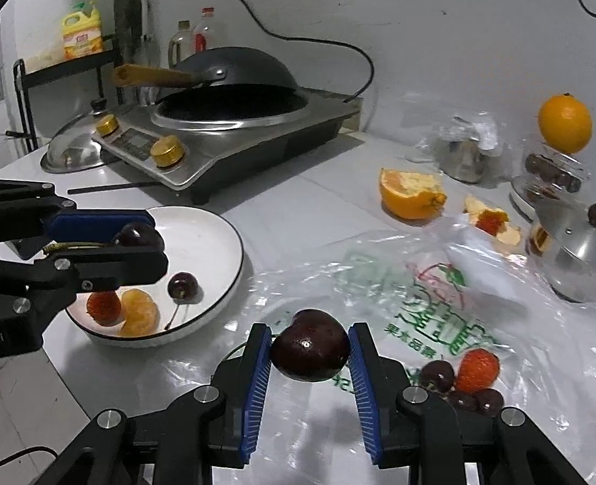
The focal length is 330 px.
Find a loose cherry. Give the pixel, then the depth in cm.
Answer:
[183,288], 26.6 cm

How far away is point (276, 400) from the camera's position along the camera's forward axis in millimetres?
217

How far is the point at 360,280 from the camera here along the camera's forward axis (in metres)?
0.278

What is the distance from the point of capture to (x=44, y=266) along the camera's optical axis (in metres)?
0.098

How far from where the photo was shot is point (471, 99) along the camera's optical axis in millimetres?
530

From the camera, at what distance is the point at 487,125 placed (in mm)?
451

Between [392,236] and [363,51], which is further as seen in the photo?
[363,51]

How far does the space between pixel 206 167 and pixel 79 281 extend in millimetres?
263

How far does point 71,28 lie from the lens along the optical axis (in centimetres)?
72.1

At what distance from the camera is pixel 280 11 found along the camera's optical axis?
0.647 metres

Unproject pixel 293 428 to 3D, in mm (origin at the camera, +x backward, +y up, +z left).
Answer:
(-200, -127, 4)

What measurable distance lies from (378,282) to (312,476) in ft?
0.556

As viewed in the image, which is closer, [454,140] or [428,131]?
[454,140]

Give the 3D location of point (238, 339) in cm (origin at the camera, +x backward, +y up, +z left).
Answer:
(-25.7, -7.9, 4.9)

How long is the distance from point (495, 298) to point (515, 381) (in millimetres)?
73

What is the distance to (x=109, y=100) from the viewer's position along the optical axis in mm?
1038

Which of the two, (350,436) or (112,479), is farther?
(350,436)

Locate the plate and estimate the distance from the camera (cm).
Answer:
[217, 239], 33.3 cm

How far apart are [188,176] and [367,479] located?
0.330 m
